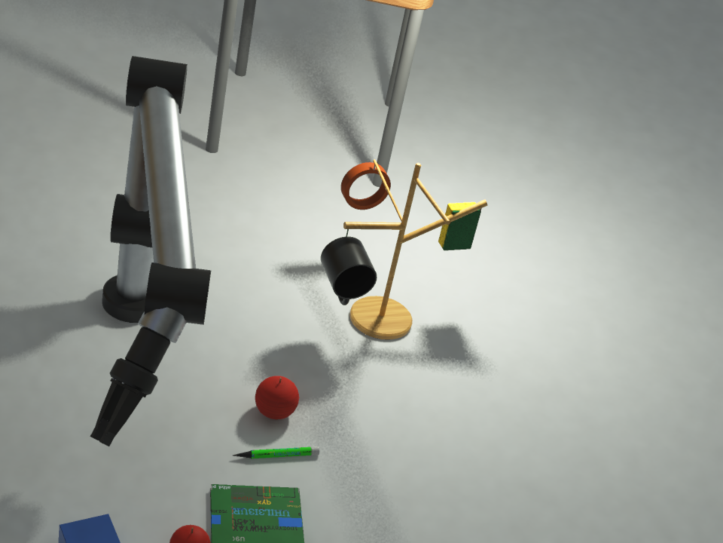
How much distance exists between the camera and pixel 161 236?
1.966 metres

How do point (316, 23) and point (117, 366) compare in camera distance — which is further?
point (316, 23)

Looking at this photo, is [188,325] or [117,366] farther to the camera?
[188,325]

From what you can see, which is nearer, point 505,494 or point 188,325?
point 505,494

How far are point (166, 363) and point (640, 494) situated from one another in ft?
2.805

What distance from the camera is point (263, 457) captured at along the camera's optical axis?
2049 millimetres

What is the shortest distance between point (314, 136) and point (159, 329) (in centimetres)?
110.6

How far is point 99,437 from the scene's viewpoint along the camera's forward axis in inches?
75.58

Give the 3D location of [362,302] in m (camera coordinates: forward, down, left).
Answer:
(2.420, 0.059, -0.002)

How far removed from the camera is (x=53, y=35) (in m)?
3.084

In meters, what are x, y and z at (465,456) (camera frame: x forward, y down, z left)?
(2.146, 0.318, -0.179)

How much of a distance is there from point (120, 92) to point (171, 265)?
1.096 metres

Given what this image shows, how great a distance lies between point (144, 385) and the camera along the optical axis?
1900 millimetres

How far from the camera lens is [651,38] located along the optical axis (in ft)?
12.261

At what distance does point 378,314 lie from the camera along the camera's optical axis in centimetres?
239.8

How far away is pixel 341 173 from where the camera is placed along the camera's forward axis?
9.214 ft

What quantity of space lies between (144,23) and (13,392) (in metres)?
1.422
